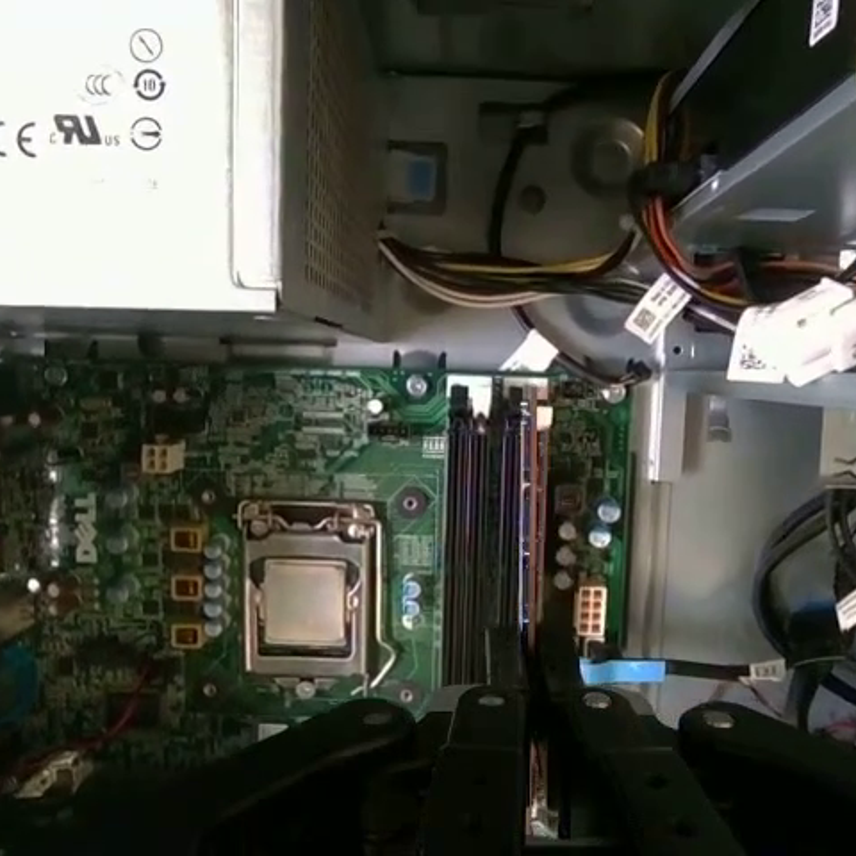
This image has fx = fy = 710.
The breadth of the processor socket at (312, 553) is about 0.050 m.
In this image, the depth of the processor socket at (312, 553) is roughly 0.259 m.
